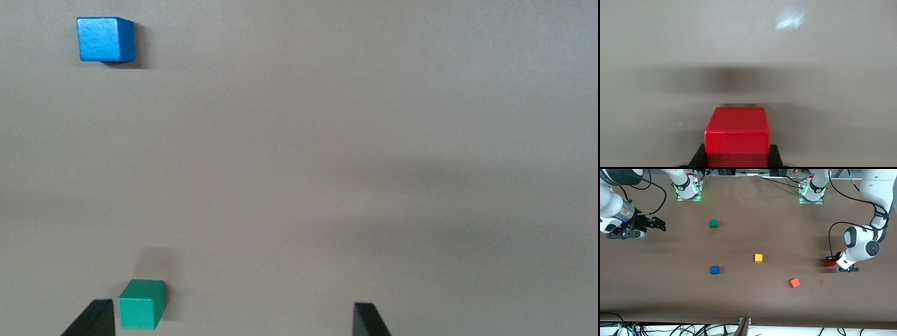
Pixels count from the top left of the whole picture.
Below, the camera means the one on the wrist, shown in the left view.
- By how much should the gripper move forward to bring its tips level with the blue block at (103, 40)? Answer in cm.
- 33.1 centimeters
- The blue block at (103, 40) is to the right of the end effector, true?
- nope
